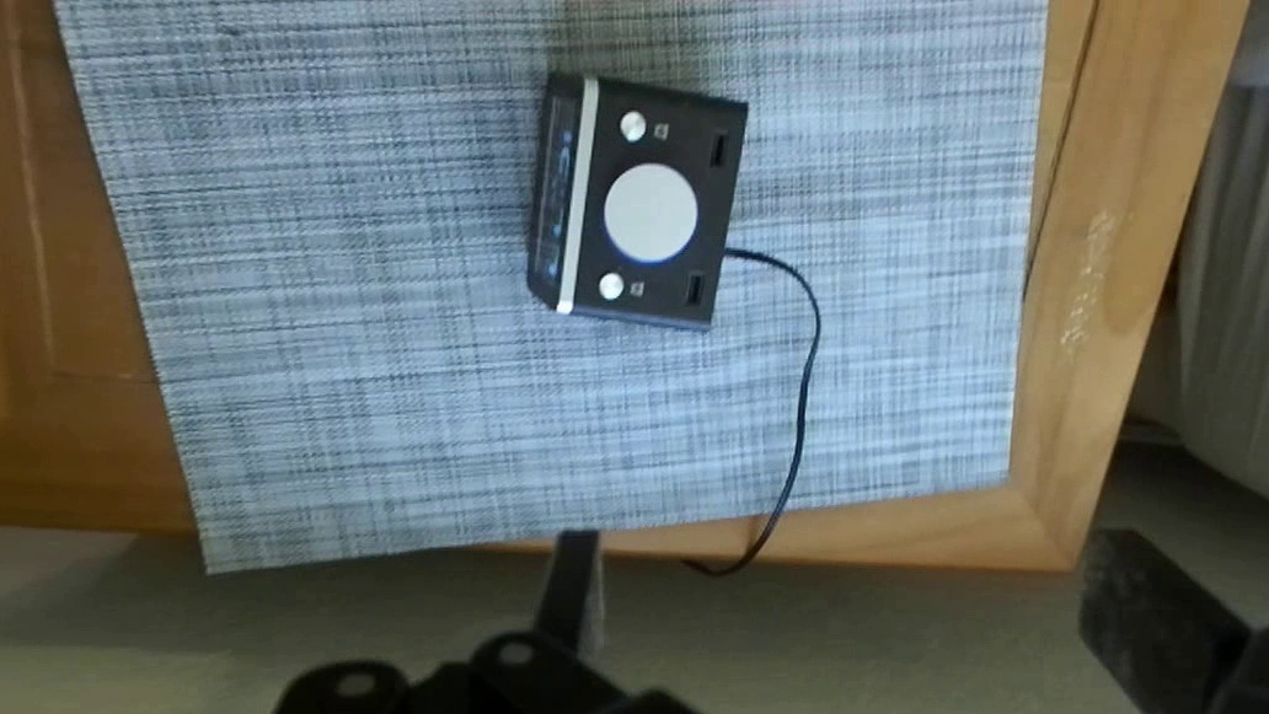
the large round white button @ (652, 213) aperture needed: 4.1 centimeters
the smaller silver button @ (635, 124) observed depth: 37.1 centimeters
